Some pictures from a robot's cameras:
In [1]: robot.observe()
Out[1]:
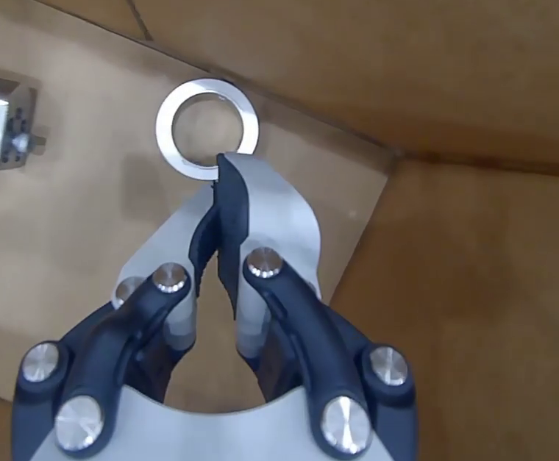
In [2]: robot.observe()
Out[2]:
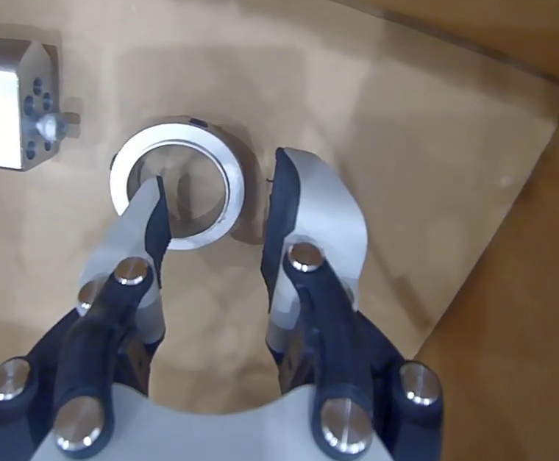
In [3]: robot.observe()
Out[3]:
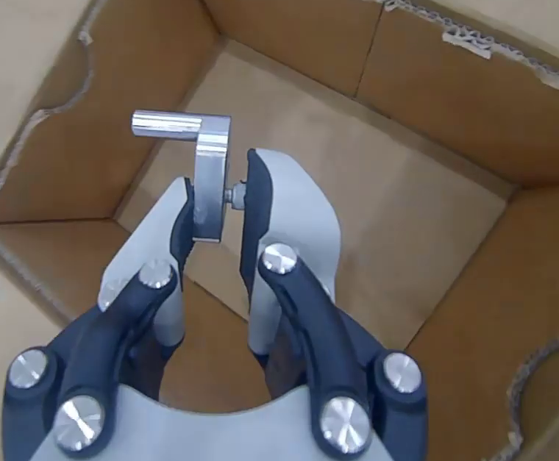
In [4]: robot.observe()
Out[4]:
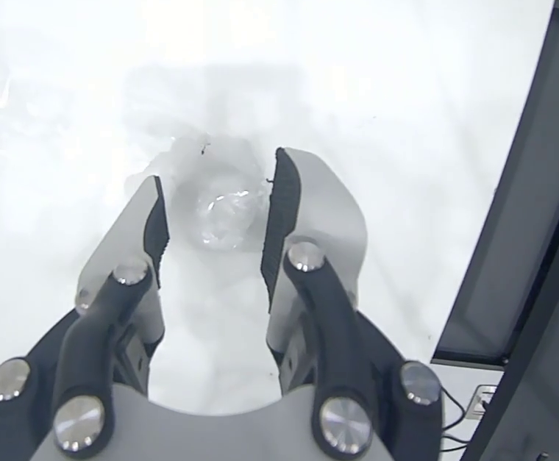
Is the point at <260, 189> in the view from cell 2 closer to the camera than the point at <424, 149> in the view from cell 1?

yep

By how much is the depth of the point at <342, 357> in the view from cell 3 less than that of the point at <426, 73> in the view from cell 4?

0.053 m

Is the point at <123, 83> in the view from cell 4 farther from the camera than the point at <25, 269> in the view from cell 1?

nope

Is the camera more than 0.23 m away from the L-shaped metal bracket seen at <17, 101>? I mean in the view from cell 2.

nope

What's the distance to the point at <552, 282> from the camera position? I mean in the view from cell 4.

0.450 m

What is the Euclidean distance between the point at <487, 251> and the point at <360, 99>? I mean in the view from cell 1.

0.070 m

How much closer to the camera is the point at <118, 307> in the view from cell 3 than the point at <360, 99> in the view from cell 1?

0.052 m

